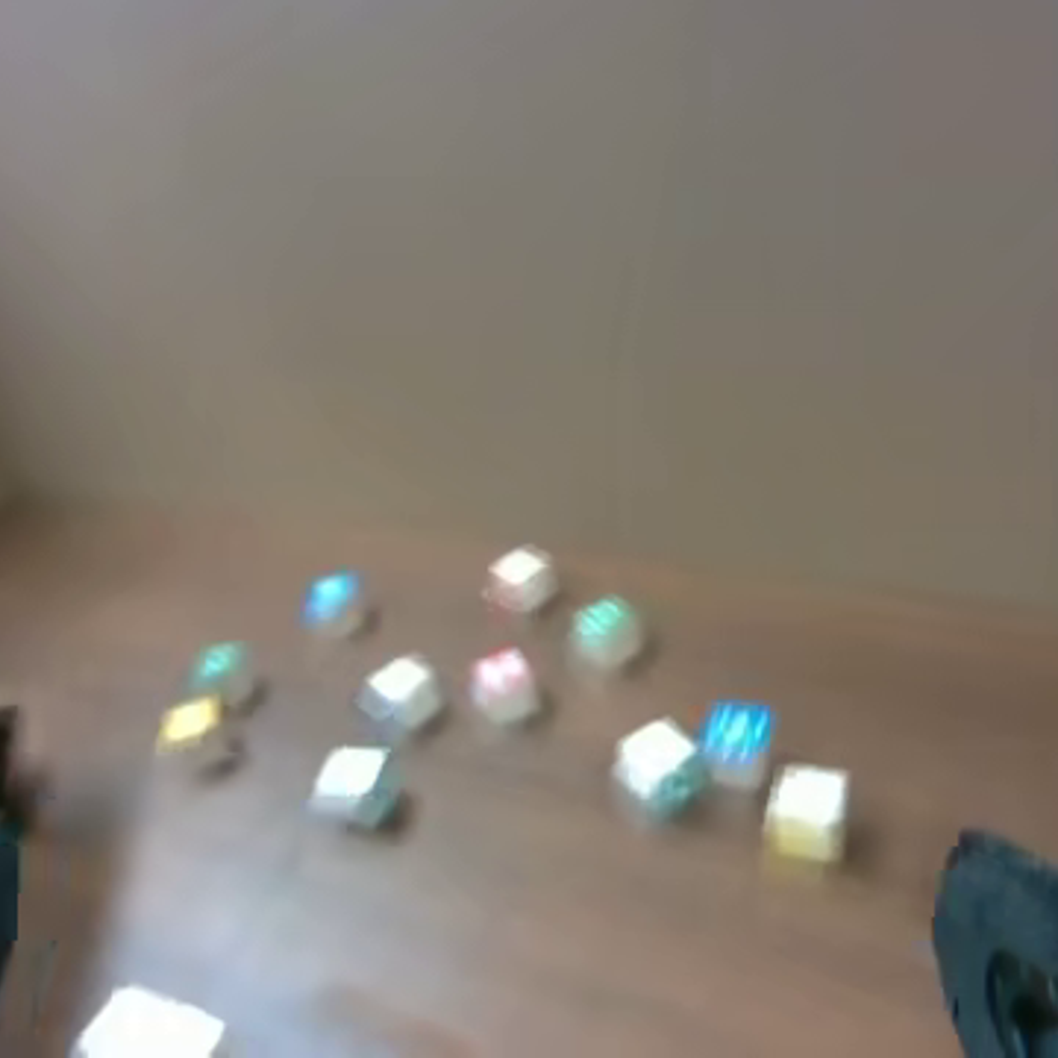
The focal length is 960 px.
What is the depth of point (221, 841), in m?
0.544
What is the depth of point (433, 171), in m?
0.627
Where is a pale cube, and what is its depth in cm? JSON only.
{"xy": [803, 821], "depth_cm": 44.5}
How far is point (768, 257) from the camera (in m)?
0.551
